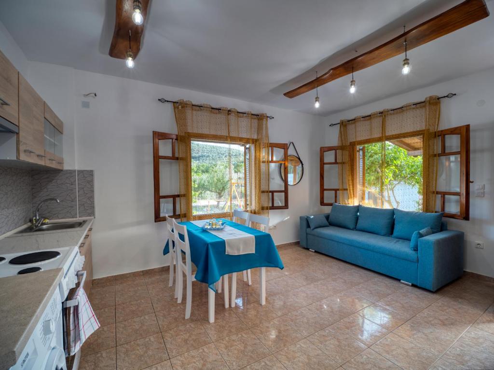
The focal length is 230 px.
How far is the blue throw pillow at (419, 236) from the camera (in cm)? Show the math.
Edge pixels: (430, 227), (410, 249)
Physical span: about 35.6 cm
Apparent span = sqrt((430 - 410)^2 + (249 - 227)^2) = 30 px
Distance = focal length * physical span / apparent span = 230 * 35.6 / 30 = 272.9 cm
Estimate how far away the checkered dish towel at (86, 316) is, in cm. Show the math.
Edge pixels: (77, 289), (80, 349)
Physical span: about 32.6 cm
Apparent span = sqrt((80 - 77)^2 + (349 - 289)^2) = 60 px
Distance = focal length * physical span / apparent span = 230 * 32.6 / 60 = 125.0 cm
